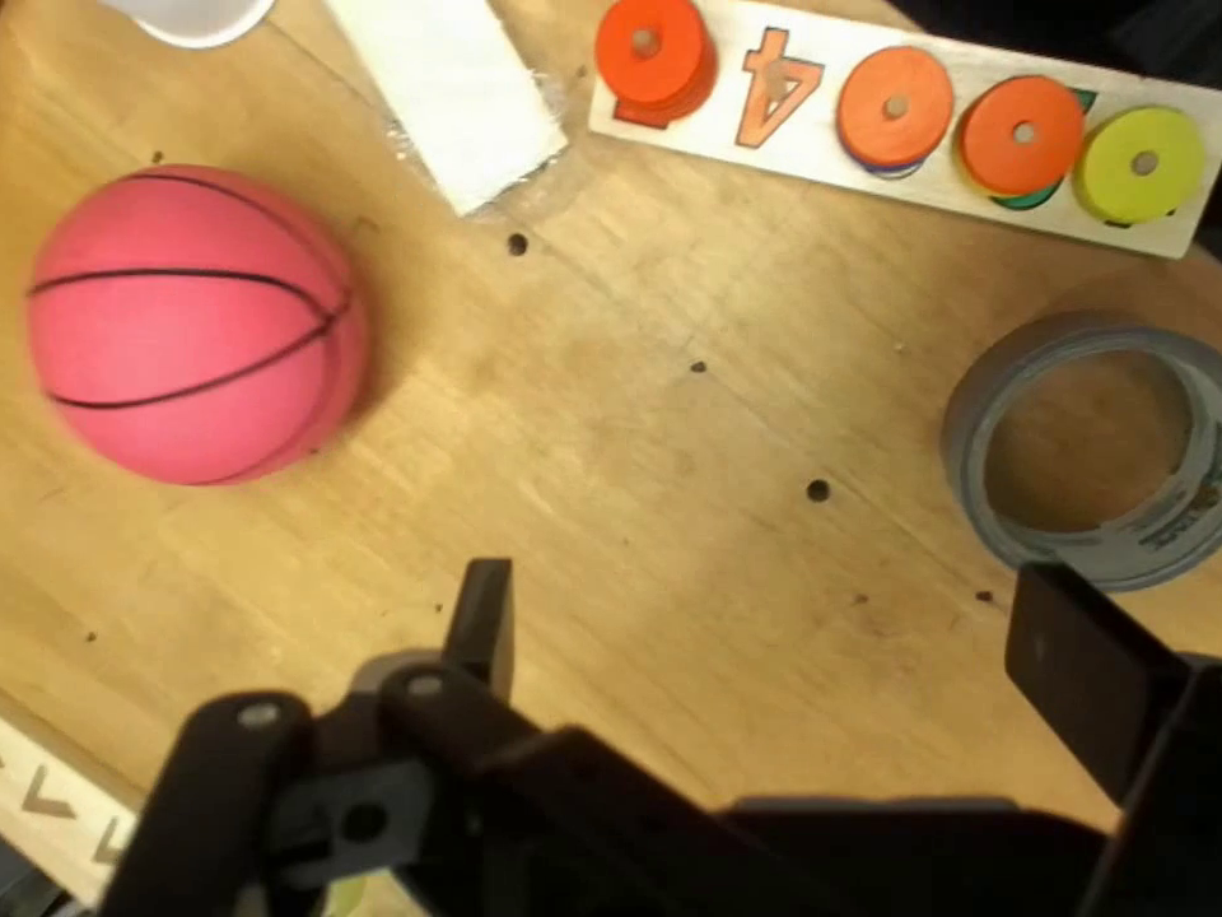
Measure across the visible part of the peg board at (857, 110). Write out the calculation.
Physical span ≈ 20.4 cm
Edge pixels: (613, 63), (1216, 179)
Span in pixels = √((1216 − 613)² + (179 − 63)²) = 614 px
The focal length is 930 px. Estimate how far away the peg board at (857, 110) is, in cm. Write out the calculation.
Distance from the camera = focal length × physical span / span in pixels = 930 × 20.4 / 614 = 30.9 cm
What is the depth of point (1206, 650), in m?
0.359
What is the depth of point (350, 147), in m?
0.390
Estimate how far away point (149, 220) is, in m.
0.306
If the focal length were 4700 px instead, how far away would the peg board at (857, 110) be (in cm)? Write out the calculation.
Distance from the camera = focal length × physical span / span in pixels = 4700 × 20.4 / 614 = 156.2 cm
